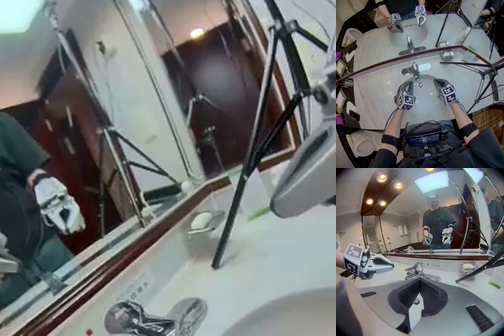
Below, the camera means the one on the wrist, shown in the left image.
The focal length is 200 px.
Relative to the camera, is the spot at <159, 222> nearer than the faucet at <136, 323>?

No.

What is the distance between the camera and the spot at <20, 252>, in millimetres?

About 637 millimetres.

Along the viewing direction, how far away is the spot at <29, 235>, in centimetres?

About 68.2 centimetres.

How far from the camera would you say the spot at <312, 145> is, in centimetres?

About 19.6 centimetres.

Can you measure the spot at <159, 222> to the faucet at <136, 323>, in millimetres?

About 240 millimetres.

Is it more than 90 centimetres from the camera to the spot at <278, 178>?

No.

